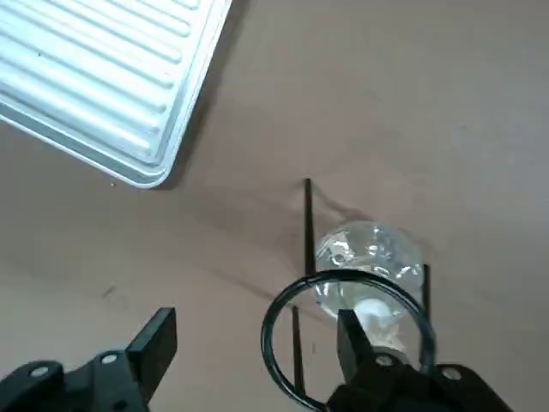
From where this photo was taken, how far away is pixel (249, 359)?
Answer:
~12.5 inches
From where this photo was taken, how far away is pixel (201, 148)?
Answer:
~10.8 inches
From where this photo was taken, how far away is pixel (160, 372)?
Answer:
~5.0 inches
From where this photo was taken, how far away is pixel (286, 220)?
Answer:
~10.9 inches
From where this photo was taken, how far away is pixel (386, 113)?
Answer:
~9.5 inches
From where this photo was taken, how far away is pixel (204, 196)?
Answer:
~11.2 inches
